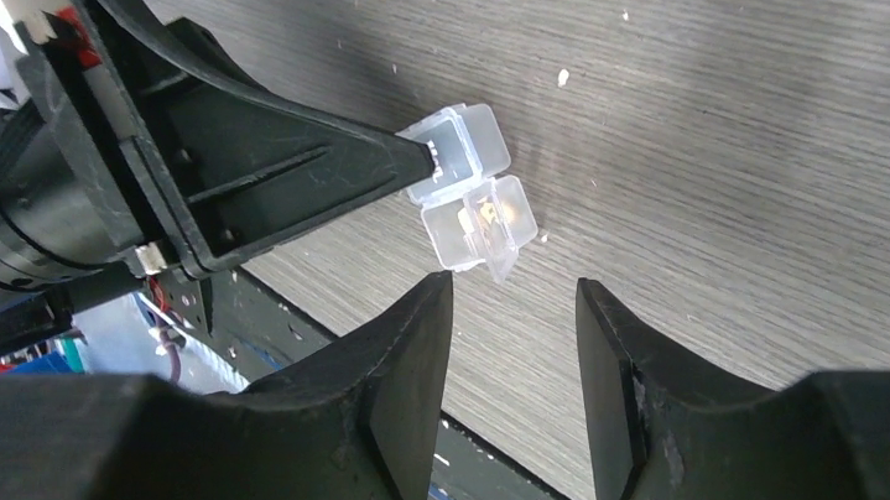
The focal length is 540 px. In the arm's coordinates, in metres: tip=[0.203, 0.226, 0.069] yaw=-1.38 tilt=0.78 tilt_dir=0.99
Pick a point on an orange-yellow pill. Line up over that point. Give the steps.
Orange-yellow pill: at (488, 214)
Going straight down, the gripper lands at: (602, 226)
Gap right in the picture ≈ -0.036 m
Gap up in the picture ≈ 0.002 m
Picture right, in the arm's axes = (cos(yaw), sin(yaw)) = (cos(-1.38), sin(-1.38)) = (0.190, -0.982)
Picture up, in the arm's axes = (-sin(yaw), cos(yaw)) = (0.982, 0.190)
Move = gap right · picture right + gap up · picture up = -0.036 · (0.190, -0.982) + 0.002 · (0.982, 0.190) = (-0.005, 0.036) m
New position = tip + move = (0.203, 0.226) + (-0.005, 0.036) = (0.198, 0.262) m
Distance to move = √((-0.005)² + 0.036²) = 0.036 m
Lined up before the move (within 0.02 m)? 0.036 ≥ 0.02, so no
